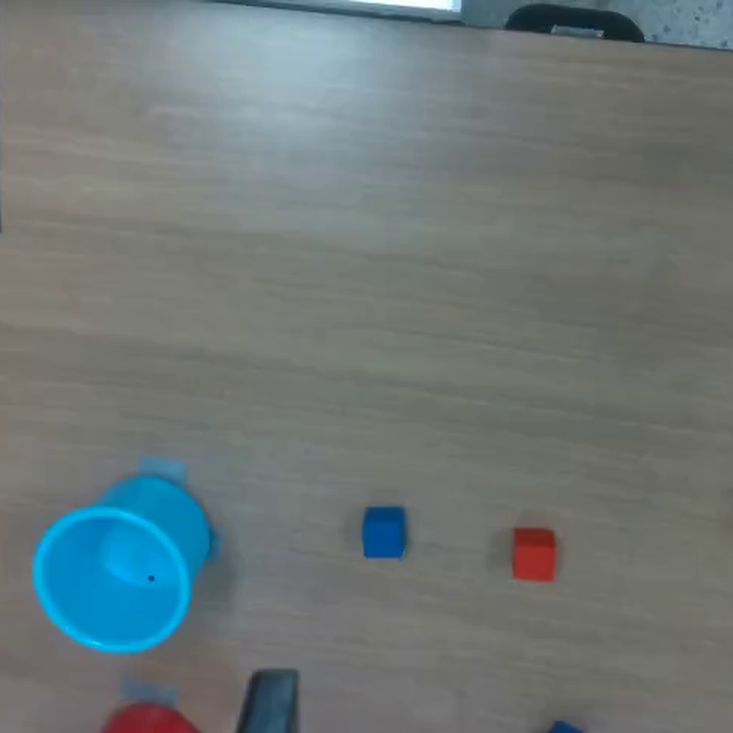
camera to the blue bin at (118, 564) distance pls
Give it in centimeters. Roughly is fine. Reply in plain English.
Relative to the camera, the blue bin at (118, 564) sits at a depth of 65 cm.
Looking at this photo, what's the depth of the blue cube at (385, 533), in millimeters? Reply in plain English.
Relative to the camera, the blue cube at (385, 533) sits at a depth of 600 mm.
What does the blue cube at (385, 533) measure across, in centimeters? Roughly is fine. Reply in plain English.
Edge to edge, the blue cube at (385, 533) spans 3 cm.
